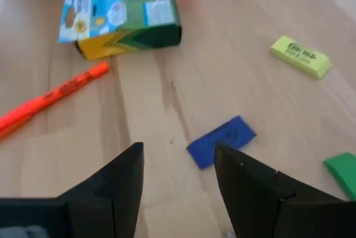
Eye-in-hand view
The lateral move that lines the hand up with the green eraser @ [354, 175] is 0.122 meters to the right.
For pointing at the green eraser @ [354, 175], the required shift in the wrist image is down.
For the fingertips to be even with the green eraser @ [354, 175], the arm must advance 0.032 meters.
